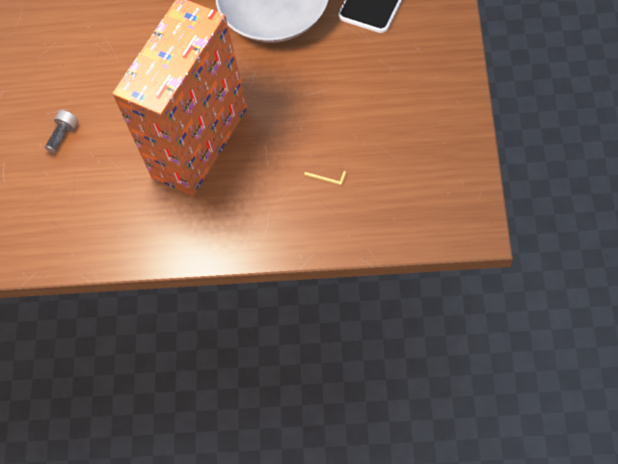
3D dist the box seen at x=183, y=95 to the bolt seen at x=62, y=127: 27 cm.
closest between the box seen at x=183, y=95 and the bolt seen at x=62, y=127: The box.
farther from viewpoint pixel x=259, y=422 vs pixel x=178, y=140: Pixel x=259, y=422.
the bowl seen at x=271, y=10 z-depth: 141 cm.
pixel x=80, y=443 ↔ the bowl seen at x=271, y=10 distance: 113 cm.
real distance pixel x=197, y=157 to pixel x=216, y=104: 7 cm.
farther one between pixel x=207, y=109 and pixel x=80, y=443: Pixel x=80, y=443.
